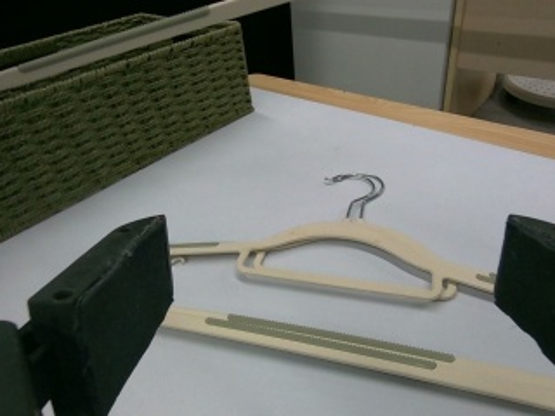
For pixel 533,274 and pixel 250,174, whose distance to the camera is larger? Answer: pixel 250,174
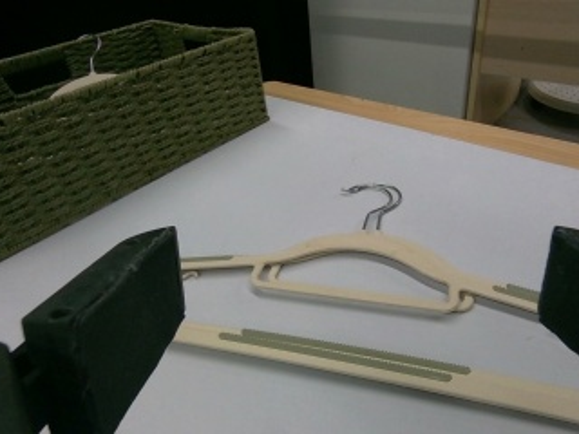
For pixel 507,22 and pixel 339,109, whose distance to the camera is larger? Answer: pixel 507,22
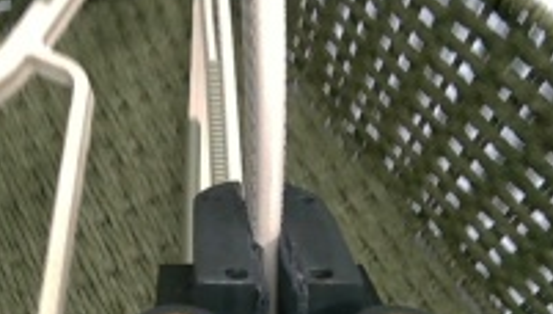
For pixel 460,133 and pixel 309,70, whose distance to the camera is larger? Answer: pixel 309,70
